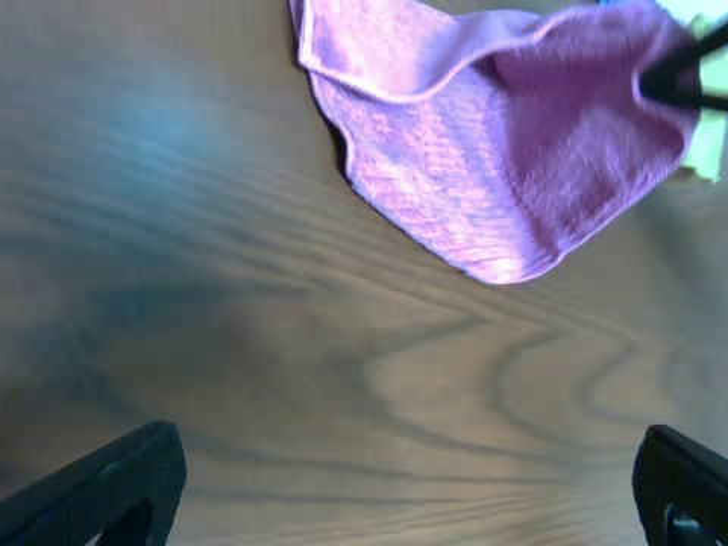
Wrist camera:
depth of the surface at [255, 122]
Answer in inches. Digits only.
9.2
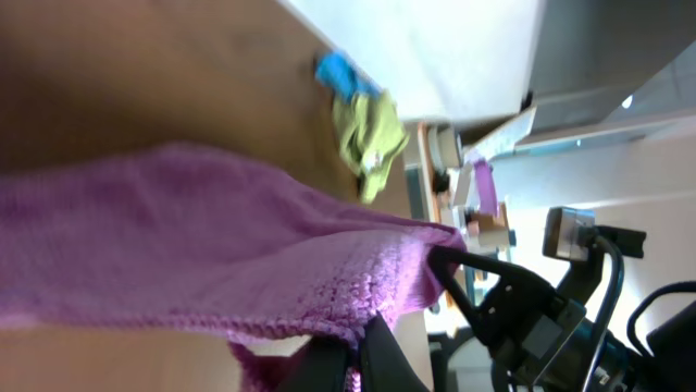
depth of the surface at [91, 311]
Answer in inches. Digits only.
8.1
